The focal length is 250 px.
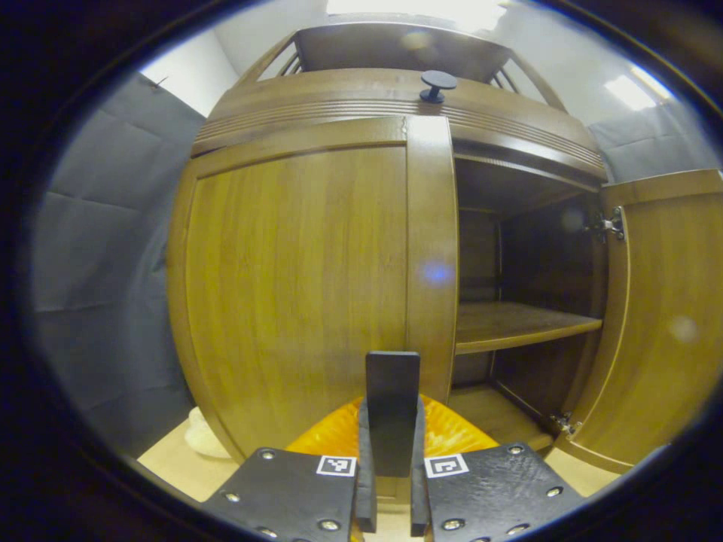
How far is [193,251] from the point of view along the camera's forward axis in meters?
0.13

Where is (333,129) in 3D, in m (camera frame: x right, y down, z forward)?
(-0.019, -0.098, 0.124)

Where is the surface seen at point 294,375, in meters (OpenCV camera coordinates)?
(-0.041, 0.069, 0.126)

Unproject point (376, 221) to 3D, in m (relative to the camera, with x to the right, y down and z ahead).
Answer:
(0.008, -0.028, 0.119)

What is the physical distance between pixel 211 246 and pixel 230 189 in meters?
0.04

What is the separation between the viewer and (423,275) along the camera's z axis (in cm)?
11.4

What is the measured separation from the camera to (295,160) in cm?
12.5

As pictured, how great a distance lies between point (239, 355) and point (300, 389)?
4.5cm

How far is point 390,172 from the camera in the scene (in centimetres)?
11.6

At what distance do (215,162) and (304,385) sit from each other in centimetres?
17.7

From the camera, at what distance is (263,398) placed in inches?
5.12

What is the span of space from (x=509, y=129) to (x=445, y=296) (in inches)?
6.29

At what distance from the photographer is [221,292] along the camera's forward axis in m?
0.13

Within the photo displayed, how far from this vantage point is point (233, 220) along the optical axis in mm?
129

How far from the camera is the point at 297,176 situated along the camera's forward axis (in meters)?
0.12

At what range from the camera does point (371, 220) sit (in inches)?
4.68

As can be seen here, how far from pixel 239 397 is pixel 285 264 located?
11.5 centimetres

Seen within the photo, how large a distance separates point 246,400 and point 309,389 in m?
0.06
